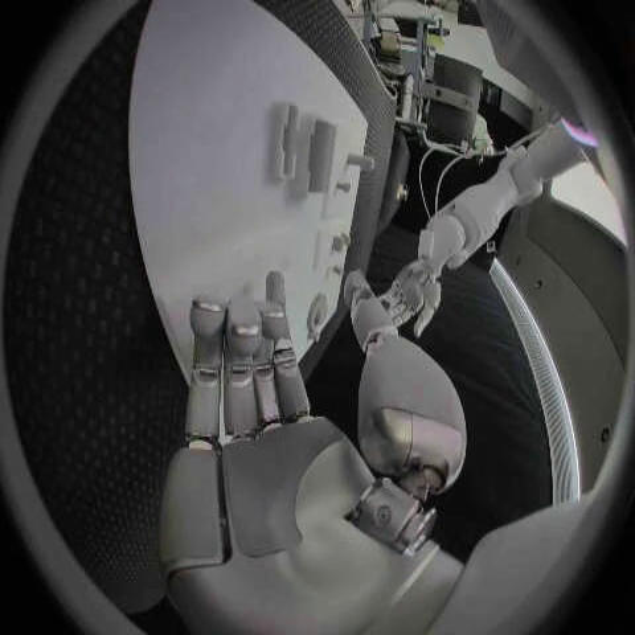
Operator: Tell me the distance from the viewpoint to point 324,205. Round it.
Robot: 23 centimeters.
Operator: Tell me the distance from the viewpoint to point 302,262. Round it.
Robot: 23 centimeters.
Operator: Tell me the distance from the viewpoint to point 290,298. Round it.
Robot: 24 centimeters.
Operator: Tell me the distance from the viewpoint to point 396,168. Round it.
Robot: 107 centimeters.
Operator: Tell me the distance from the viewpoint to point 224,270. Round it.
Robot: 13 centimeters.
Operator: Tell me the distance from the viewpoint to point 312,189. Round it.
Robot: 16 centimeters.
